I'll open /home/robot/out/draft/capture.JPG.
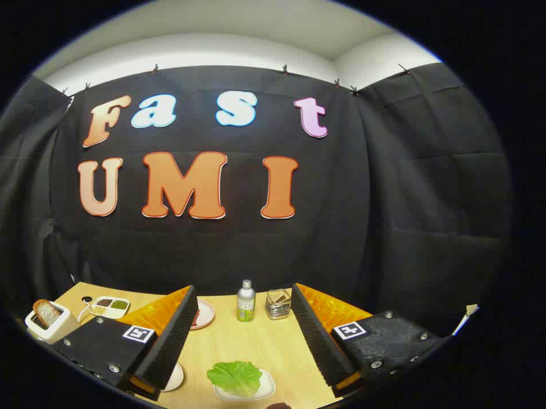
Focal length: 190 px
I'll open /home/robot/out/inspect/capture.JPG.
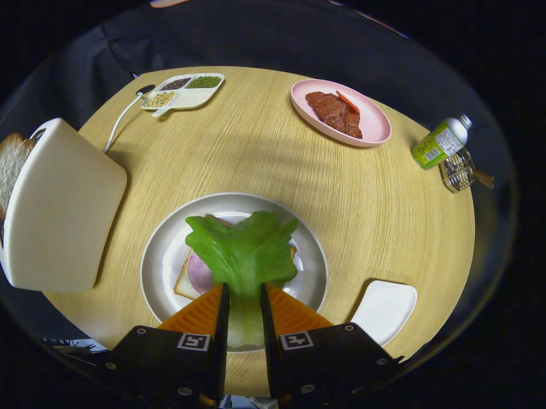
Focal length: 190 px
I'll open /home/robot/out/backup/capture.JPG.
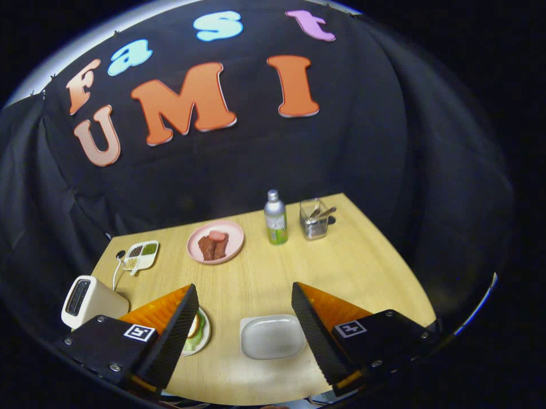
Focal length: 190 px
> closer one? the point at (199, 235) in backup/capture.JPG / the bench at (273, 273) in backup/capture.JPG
The bench at (273, 273) in backup/capture.JPG.
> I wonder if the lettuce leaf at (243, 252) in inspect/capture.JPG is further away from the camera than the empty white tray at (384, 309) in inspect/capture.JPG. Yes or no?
No.
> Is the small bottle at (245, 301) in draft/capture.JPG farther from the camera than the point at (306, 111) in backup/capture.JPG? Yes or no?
No.
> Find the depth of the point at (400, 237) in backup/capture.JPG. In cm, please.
Approximately 80.3 centimeters.
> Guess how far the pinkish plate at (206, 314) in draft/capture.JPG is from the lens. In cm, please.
Approximately 53.1 centimeters.
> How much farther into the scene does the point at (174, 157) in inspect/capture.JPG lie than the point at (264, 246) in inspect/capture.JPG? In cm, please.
Approximately 9.3 centimeters.
